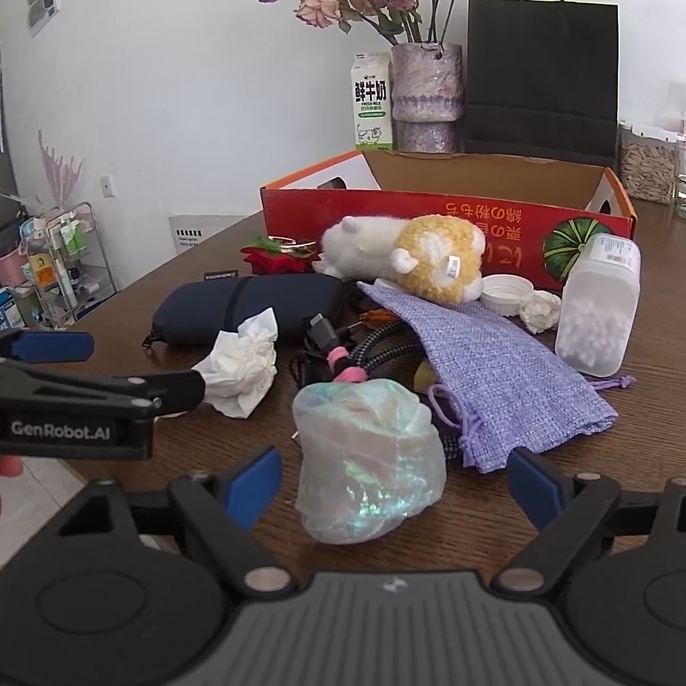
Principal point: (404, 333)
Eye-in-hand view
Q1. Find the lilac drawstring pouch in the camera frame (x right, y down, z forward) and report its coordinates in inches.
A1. (2.3, 0.9, 8.0)

